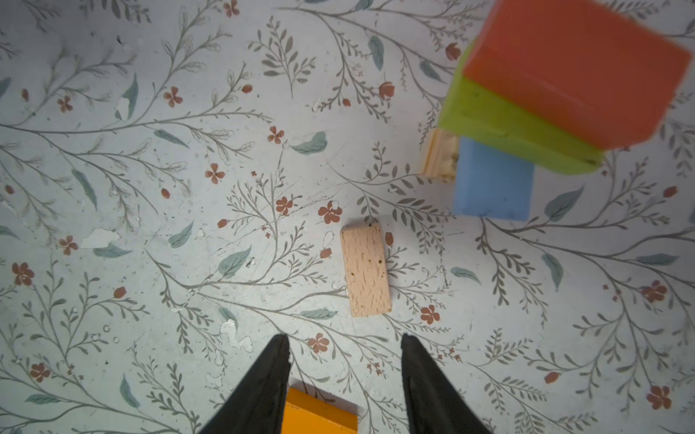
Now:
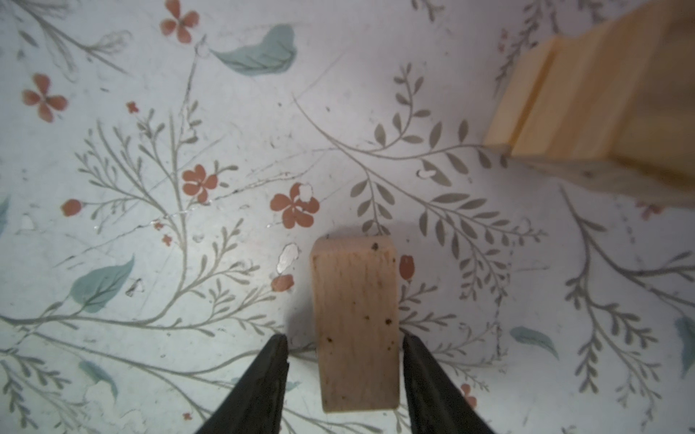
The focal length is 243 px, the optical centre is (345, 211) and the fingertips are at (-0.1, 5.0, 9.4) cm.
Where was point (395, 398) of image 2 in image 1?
[388, 305]
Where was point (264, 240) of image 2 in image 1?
[315, 231]
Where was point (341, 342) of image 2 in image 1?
[358, 275]
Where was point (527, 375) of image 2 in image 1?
[466, 296]
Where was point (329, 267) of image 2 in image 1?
[349, 236]
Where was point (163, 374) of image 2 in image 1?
[263, 312]
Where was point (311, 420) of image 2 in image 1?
[345, 335]
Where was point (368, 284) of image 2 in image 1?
[368, 243]
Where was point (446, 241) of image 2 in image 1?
[407, 222]
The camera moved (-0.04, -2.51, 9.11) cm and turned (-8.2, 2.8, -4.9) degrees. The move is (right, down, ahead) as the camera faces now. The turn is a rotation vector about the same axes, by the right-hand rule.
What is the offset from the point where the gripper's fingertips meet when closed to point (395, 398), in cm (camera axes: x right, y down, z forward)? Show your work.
Match in image 1: (388, 305)
Lens distortion: small
Without the rotation = (388, 305) rotated by (8.2, -2.8, 4.9) degrees = (368, 269)
Shift in y = 269 - 398 = -129 px
Pixels from centre = 269 - 211 = 58 px
Depth = (focal length * move down - pixels from centre * move ahead) / shift = (243 * (-2.51) - 58 * 9.11) / (-129) = (-609.93 - 528.38) / (-129) = -1138.31 / (-129) = 8.8 cm
Right of the camera: about 1.8 cm
Down from the camera: about 6.4 cm
From the fingertips = (right, down, depth) - fingertips = (1.8, 6.4, 8.8) - (-0.1, 5.0, 9.4) = (1.9, 1.4, -0.6) cm
Between the fingers? yes
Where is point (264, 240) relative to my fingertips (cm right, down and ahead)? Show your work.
Match in image 1: (315, 231)
Lens distortion: small
Without the rotation = (315, 231) rotated by (8.2, -2.8, 4.9) degrees = (303, 193)
Shift in y = 193 - 240 = -47 px
Pixels from centre = 193 - 211 = -18 px
Depth = (focal length * move down - pixels from centre * move ahead) / shift = (243 * (-2.51) - (-18) * 9.11) / (-47) = (-609.93 - (-163.98)) / (-47) = -445.95 / (-47) = 9.5 cm
Right of the camera = (x - centre x) * depth / focal length = (264 - 345) * 9.5 / 243 = -3.2 cm
Down from the camera = (y - centre y) * depth / focal length = (240 - 211) * 9.5 / 243 = 1.1 cm
From the fingertips = (right, down, depth) - fingertips = (-3.2, 1.1, 9.5) - (-0.1, 5.0, 9.4) = (-3.1, -3.9, 0.1) cm
Between the fingers? no
